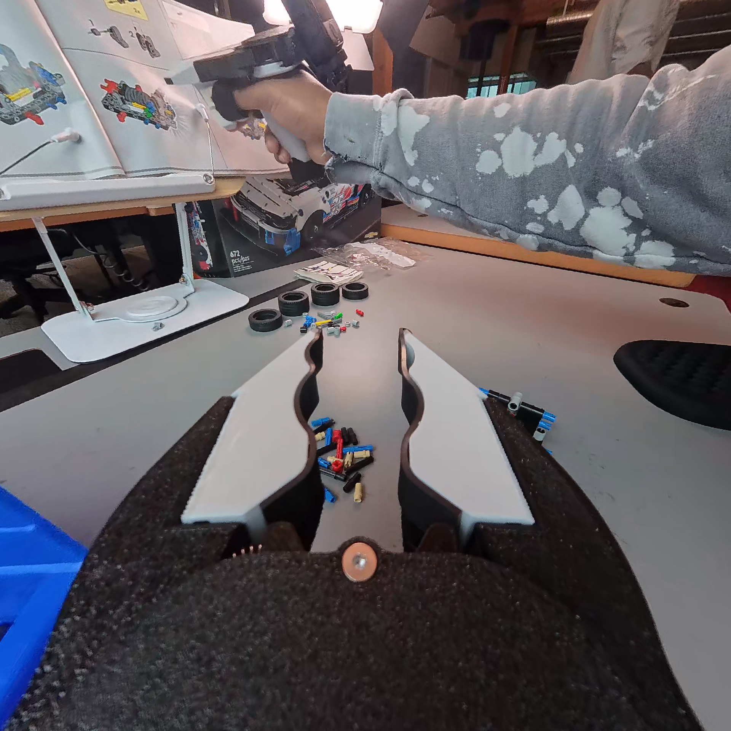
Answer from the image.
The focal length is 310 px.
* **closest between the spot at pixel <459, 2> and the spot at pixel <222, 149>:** the spot at pixel <222, 149>
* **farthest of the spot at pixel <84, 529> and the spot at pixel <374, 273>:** the spot at pixel <374, 273>
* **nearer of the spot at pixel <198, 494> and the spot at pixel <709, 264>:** the spot at pixel <198, 494>
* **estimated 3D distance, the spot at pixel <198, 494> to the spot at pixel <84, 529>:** 202 millimetres
